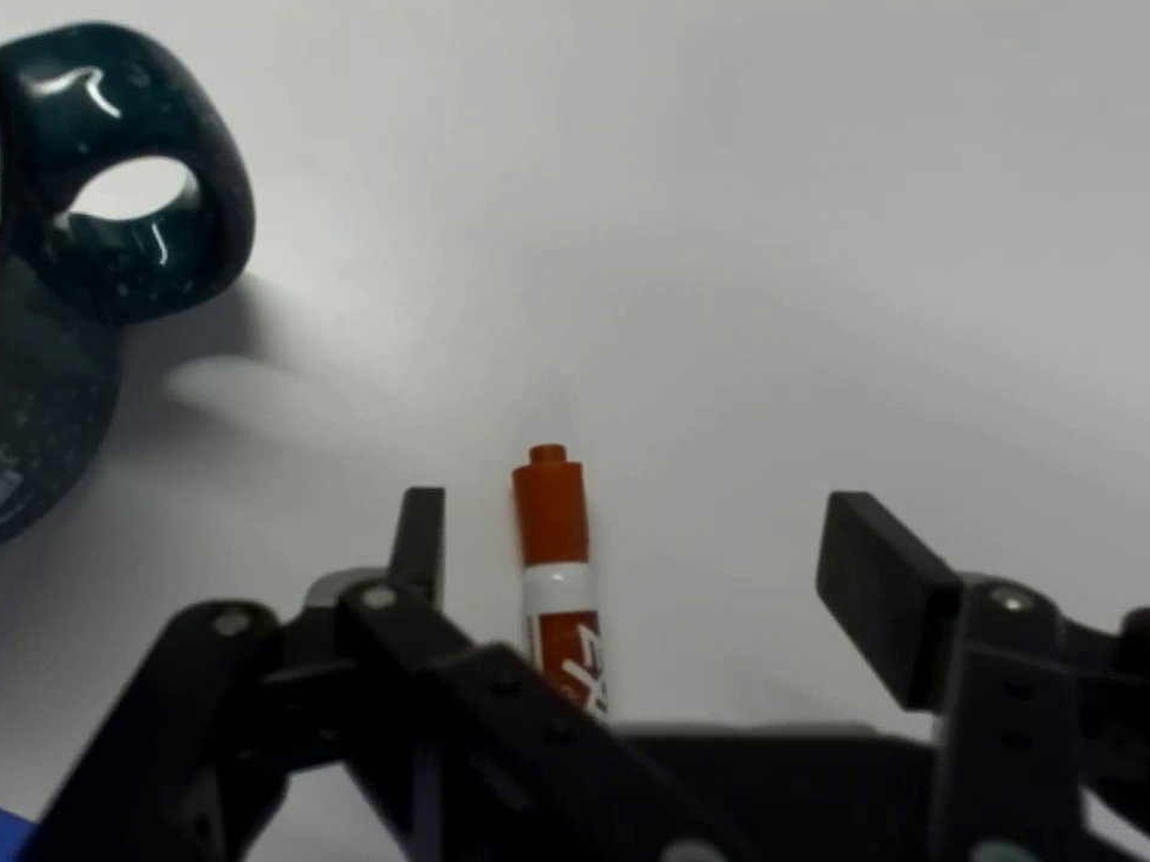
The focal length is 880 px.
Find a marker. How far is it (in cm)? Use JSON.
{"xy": [550, 515], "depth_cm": 20.8}
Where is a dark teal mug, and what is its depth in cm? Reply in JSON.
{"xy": [2, 396], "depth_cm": 14.5}
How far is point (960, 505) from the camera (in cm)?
23.5
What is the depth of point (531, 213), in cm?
23.6
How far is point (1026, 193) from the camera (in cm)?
26.3
